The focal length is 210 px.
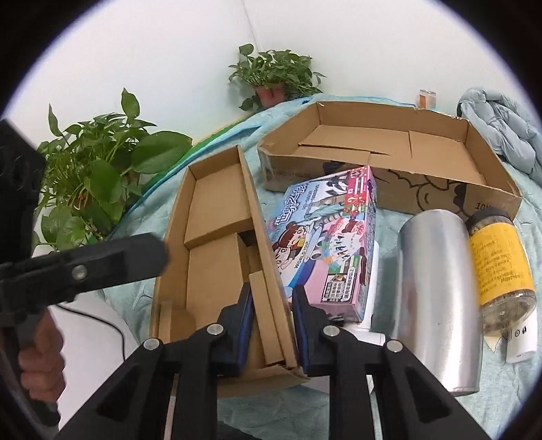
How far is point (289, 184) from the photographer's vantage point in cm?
31.4

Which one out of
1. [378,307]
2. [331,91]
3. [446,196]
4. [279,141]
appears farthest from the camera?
[331,91]

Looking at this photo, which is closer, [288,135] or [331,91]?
[288,135]

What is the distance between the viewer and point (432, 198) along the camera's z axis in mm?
203

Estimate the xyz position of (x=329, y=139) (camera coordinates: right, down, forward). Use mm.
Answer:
(140, -198, 473)

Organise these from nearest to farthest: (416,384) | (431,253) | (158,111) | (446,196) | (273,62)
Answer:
1. (416,384)
2. (431,253)
3. (446,196)
4. (158,111)
5. (273,62)

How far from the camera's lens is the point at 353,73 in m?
0.809

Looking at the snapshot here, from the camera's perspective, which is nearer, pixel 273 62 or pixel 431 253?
pixel 431 253

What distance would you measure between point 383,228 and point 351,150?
237 mm

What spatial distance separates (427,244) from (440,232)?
0.057 ft

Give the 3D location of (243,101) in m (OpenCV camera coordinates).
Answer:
(-0.151, -0.647, 1.013)

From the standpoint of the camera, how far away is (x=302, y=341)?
67 millimetres

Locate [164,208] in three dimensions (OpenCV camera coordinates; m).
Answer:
(-0.233, -0.028, 0.421)

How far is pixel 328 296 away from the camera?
12.5cm

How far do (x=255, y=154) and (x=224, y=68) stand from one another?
2.356 feet

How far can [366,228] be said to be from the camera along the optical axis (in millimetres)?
155

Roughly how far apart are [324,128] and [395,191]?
0.388 meters

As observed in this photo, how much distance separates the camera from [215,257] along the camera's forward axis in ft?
0.510

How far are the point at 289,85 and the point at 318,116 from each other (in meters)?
0.502

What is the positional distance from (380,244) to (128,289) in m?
0.360

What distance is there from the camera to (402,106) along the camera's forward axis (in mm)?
405

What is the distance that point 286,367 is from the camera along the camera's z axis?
62mm

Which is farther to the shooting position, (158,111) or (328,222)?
(158,111)
